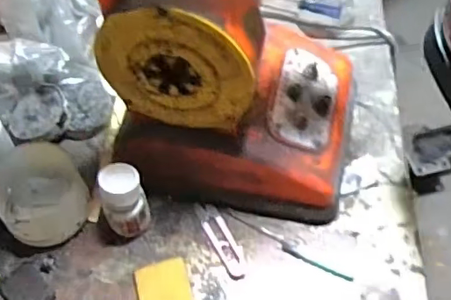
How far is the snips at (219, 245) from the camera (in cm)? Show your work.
Opposite edges: (199, 203), (243, 278)
Actual span ≈ 8.8 cm
Span in pixels = √((243 - 199)² + (278 - 203)²) = 87 px
Focal length ≈ 520 px
Distance from the camera = focal length × actual span / span in pixels = 520 × 8.8 / 87 = 52.6 cm
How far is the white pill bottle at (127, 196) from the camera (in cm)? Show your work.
Opposite edges: (110, 163), (134, 238)
Actual span ≈ 7.7 cm
Span in pixels = √((134 - 110)² + (238 - 163)²) = 79 px
Distance from the camera = focal length × actual span / span in pixels = 520 × 7.7 / 79 = 50.7 cm
